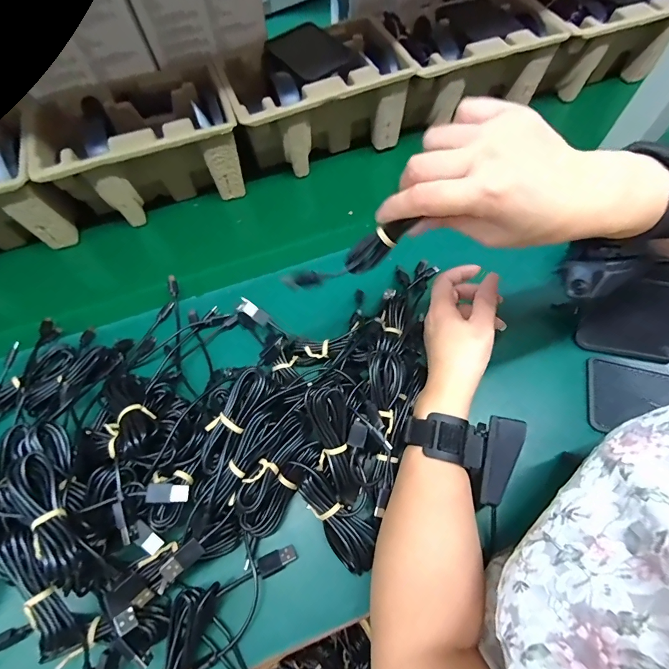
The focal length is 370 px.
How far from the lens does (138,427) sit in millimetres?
287

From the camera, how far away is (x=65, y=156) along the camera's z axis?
0.391 metres

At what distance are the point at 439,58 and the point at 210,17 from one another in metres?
0.289

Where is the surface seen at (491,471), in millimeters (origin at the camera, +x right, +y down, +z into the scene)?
(125, 109, 291)

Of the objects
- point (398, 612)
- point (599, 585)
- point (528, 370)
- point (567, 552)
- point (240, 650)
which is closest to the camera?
point (599, 585)

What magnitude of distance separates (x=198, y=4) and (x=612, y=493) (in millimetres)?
632

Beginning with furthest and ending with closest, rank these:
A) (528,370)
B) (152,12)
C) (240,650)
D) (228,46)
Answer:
(228,46)
(152,12)
(528,370)
(240,650)

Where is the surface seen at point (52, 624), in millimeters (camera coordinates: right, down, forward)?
(-201, 207, 260)

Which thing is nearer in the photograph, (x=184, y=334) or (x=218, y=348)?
(x=184, y=334)

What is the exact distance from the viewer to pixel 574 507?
8.83 inches

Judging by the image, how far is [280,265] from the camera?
1.514ft

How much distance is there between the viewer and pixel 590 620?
6.68 inches

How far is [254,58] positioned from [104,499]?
0.527 m

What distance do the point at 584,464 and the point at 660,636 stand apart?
0.103 metres

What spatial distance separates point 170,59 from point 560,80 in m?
0.563

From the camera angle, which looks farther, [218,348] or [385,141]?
[385,141]

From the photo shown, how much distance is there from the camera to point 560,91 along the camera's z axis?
572 millimetres

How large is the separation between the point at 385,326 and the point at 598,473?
21.0cm

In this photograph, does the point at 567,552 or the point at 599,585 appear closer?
the point at 599,585

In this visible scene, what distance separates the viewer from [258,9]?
0.461m

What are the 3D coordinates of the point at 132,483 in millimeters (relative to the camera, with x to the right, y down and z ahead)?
(-157, 116, 284)

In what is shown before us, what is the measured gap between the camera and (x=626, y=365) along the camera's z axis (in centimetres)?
37.4

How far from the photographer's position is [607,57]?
22.62 inches
